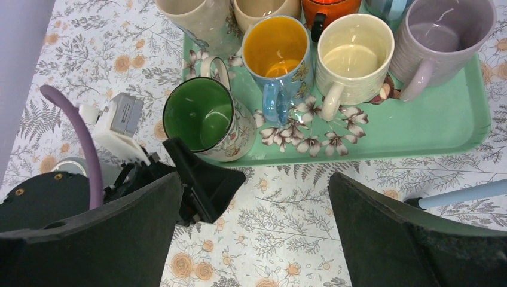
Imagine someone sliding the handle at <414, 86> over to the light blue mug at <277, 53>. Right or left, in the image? left
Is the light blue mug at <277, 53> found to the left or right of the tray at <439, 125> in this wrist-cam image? left
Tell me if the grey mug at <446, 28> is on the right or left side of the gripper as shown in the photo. right
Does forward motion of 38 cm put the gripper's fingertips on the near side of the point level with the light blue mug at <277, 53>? No
